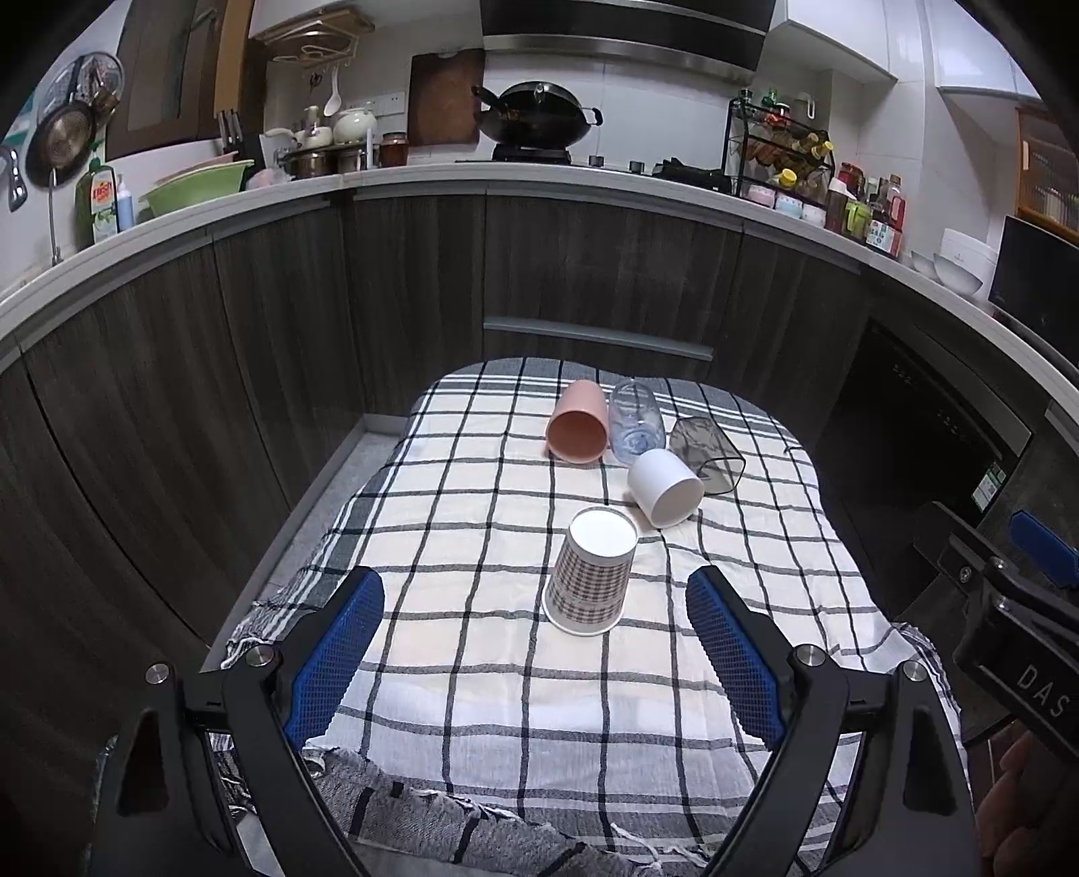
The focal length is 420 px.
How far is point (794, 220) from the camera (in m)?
0.693
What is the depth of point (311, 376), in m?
0.910
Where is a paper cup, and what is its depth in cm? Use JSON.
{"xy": [593, 573], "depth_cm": 28.4}
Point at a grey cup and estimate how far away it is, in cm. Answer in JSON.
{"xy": [705, 455], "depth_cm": 48.1}
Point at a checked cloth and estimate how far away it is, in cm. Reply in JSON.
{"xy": [473, 674], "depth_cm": 28.7}
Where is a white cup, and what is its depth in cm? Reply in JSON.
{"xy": [663, 486], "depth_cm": 39.3}
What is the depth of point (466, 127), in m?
1.087
